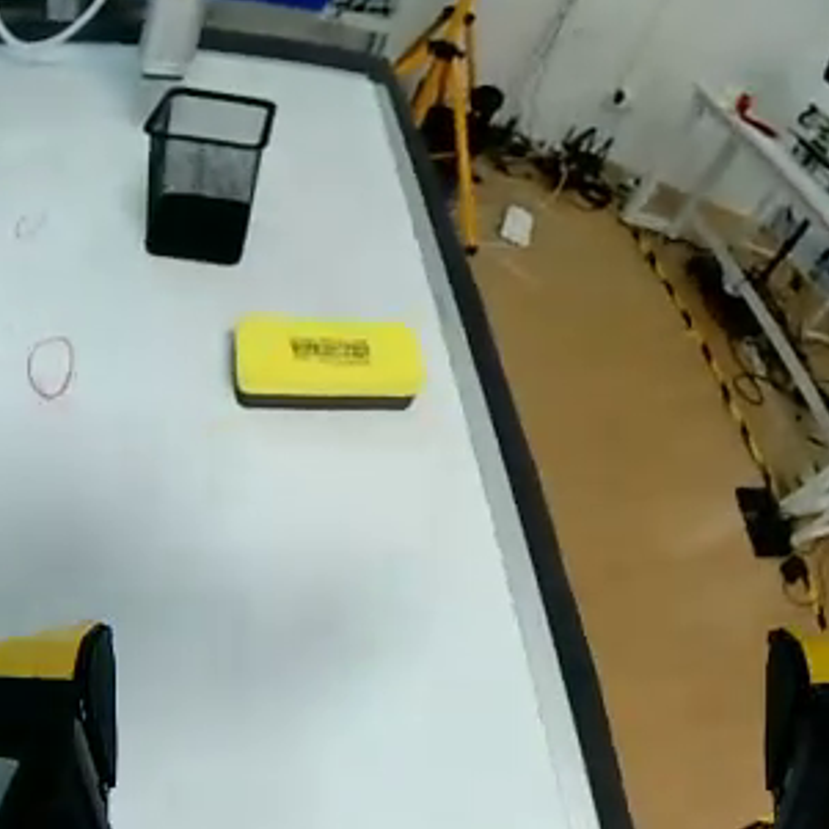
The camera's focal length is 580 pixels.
The range from the camera to the cup is 32 cm.
In real life, the eraser is about 11 cm long.
